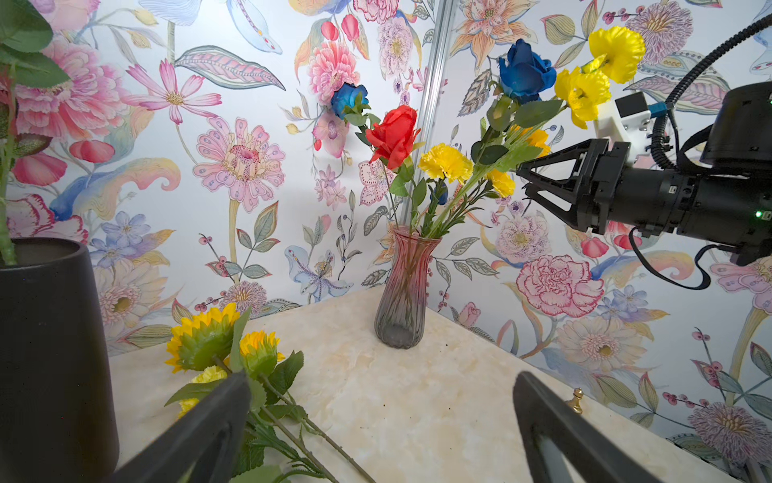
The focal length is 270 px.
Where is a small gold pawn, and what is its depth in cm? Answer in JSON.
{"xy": [577, 396], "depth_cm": 45.0}
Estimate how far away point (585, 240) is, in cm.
56.3
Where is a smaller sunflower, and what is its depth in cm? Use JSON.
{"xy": [202, 339], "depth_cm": 32.4}
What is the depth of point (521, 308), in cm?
64.8
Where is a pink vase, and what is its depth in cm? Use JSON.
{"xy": [400, 316], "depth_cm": 52.1}
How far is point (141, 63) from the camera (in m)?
0.358
